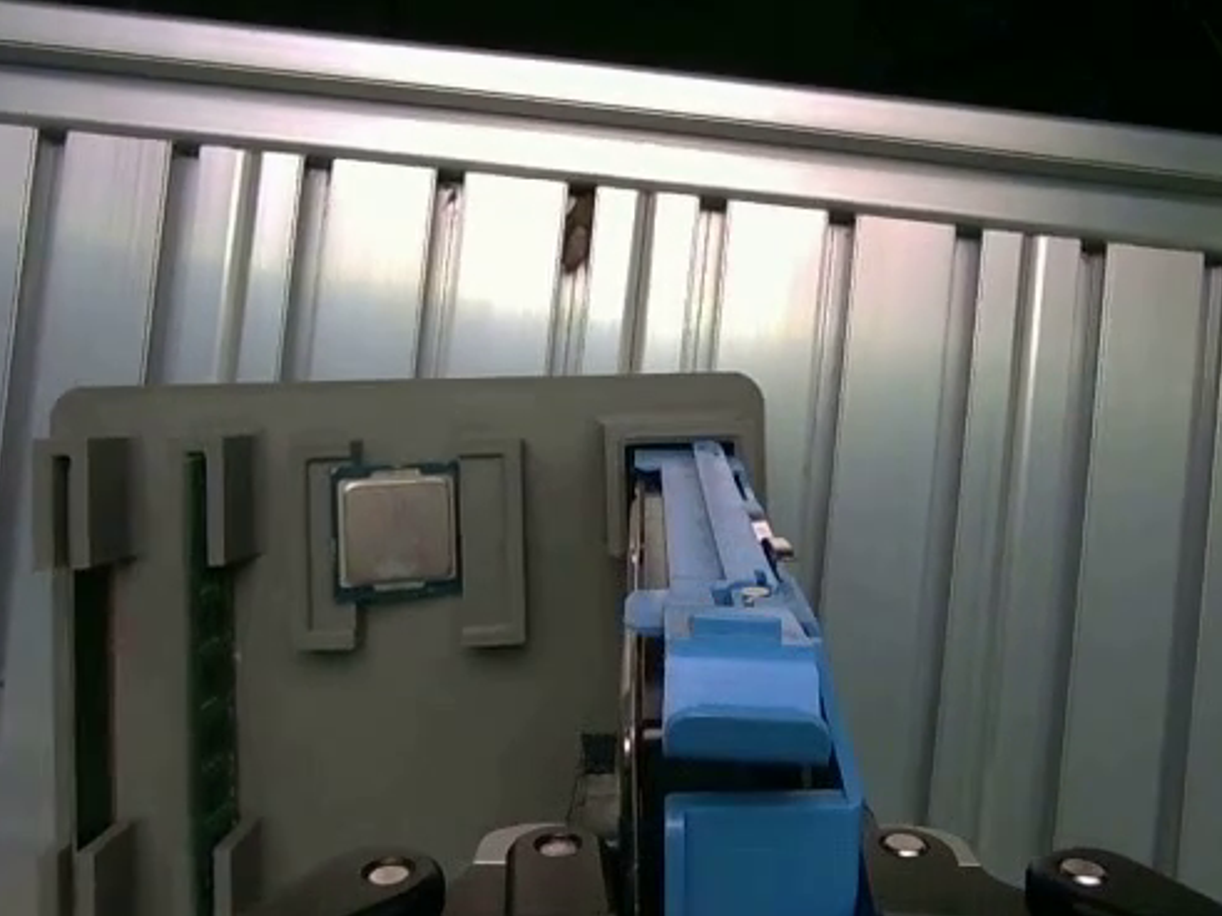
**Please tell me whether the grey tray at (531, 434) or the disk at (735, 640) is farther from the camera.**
grey tray

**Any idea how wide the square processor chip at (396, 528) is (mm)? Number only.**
33

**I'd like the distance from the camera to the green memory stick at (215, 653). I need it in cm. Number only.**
27.4

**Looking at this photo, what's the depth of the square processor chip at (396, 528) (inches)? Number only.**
10.9

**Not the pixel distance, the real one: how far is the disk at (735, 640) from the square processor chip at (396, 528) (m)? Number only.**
0.181

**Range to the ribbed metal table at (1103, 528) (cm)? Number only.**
30.5

